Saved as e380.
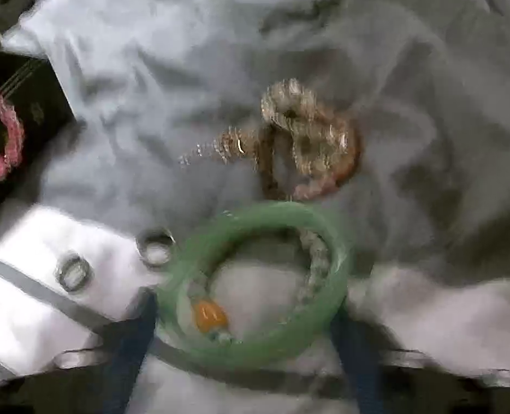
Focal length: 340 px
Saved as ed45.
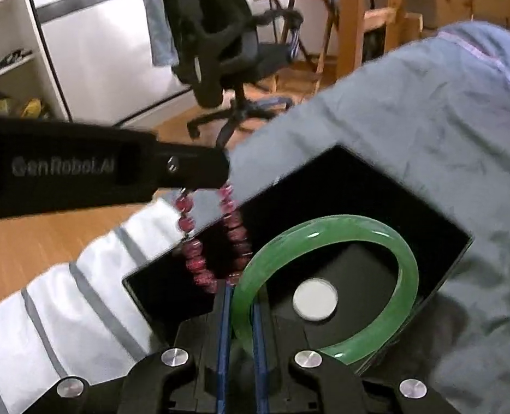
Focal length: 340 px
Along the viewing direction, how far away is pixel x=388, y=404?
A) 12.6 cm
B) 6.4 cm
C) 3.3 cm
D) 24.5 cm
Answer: B
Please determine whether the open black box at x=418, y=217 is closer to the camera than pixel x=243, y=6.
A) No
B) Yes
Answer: B
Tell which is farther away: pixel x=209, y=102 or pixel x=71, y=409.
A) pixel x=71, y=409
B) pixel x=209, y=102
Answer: B
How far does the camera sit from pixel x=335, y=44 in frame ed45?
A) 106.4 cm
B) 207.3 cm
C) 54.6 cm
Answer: B
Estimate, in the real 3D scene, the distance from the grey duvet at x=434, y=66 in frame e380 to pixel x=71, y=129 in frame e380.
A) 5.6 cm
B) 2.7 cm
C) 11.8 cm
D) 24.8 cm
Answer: D
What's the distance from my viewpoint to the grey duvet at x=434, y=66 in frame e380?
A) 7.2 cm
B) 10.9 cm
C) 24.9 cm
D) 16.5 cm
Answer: D
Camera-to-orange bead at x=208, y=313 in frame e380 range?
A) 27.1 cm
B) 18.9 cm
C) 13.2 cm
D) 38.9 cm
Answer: C
